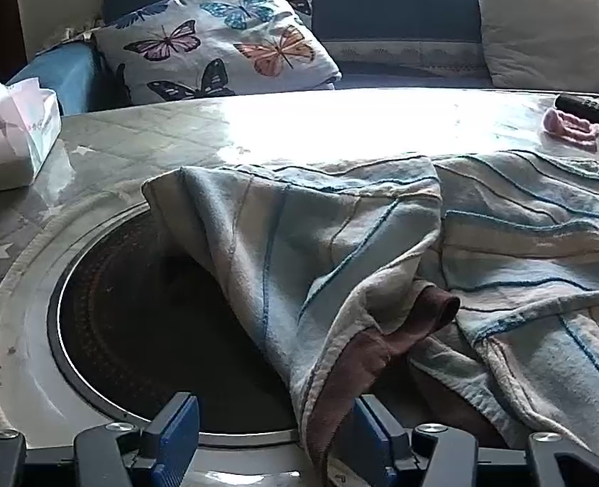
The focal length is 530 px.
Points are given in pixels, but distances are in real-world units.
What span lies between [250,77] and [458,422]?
139.6 centimetres

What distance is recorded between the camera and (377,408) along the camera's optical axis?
0.398 feet

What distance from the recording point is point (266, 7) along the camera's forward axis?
156.9 centimetres

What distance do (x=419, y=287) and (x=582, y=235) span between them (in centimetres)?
14.1

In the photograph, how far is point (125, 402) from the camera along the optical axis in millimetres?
237

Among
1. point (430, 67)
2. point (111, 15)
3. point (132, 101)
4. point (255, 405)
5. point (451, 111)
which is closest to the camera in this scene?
point (255, 405)

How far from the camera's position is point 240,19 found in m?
1.53

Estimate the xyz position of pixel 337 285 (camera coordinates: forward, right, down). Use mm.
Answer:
(259, 19, 21)

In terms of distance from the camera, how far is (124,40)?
4.849ft

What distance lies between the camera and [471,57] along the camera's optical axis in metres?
1.92

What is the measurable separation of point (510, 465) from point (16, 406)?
23.3 centimetres

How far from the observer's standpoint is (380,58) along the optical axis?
187.7 cm

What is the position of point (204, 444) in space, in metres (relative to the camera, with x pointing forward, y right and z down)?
(0.215, -0.041, 0.087)

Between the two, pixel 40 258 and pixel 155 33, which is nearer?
pixel 40 258

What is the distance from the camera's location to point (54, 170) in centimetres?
45.4

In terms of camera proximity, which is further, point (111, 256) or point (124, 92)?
point (124, 92)

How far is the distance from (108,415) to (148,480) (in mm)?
157

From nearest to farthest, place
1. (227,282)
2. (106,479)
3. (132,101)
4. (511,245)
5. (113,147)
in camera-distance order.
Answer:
1. (106,479)
2. (227,282)
3. (511,245)
4. (113,147)
5. (132,101)

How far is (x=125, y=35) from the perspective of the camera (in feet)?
4.87

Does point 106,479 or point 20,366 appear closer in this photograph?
point 106,479

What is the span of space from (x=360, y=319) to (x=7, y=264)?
0.25 meters

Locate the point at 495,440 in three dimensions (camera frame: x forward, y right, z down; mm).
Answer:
(205, 85, 83)

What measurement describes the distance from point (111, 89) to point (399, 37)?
1058 mm
